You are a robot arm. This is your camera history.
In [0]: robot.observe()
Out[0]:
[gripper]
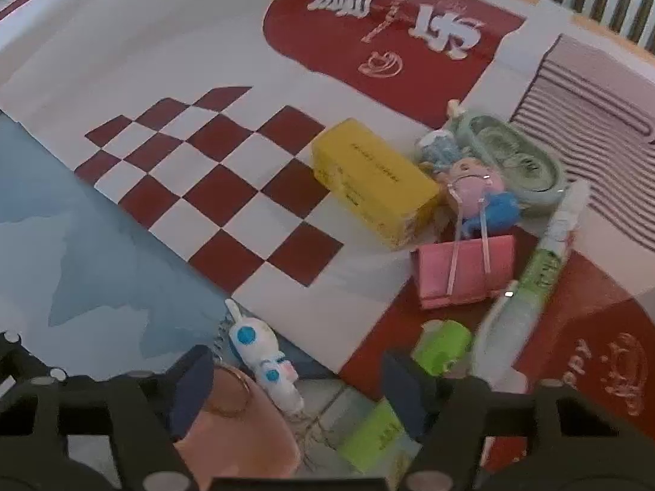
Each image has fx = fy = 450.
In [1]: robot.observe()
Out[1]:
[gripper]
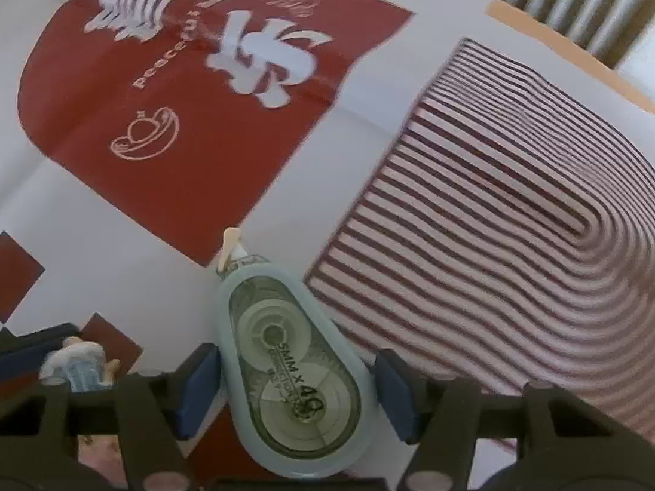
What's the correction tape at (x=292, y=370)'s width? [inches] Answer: 1.5
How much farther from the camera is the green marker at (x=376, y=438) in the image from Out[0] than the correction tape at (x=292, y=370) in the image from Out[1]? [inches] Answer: 1.7
